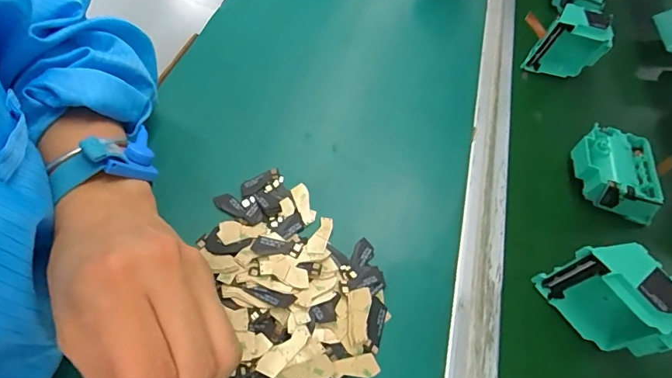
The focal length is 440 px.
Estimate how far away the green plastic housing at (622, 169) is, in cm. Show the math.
Opposite edges: (618, 129), (618, 215)
Real size ≈ 8.3 cm
Apparent size = 215 - 129 = 86 px
Distance = focal length * real size / apparent size = 440 * 8.3 / 86 = 42.5 cm
